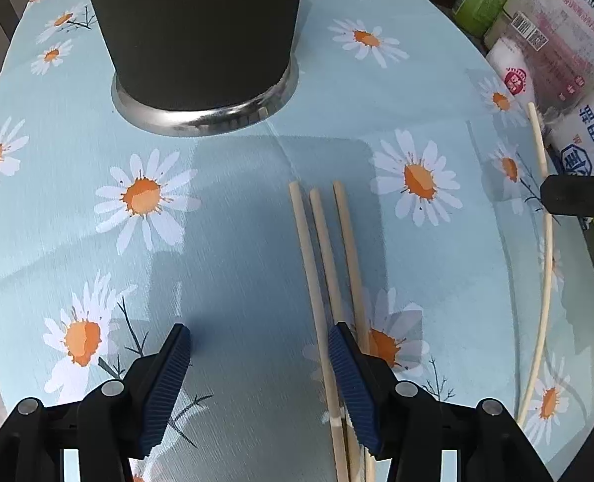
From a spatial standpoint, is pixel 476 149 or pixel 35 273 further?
pixel 476 149

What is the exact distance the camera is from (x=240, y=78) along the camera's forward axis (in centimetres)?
13.6

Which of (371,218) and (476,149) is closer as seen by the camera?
(371,218)

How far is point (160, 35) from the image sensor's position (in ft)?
0.315

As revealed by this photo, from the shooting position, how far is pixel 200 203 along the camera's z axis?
14.0cm

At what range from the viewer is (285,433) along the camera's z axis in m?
0.114

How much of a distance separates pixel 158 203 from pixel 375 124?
0.132 meters

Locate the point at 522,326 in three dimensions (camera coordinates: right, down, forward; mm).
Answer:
(146, 51, 152)

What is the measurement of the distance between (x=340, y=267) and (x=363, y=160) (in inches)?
2.49

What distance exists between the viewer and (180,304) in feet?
0.407

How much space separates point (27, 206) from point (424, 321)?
0.224 m

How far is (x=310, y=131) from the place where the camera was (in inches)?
6.45

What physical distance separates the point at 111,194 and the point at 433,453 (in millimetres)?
166

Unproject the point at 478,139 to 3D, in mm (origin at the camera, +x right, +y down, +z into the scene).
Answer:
(137, -76, 192)

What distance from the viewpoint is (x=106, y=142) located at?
5.59 inches

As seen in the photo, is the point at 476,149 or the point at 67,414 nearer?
the point at 67,414

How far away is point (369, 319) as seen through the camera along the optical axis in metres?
0.137
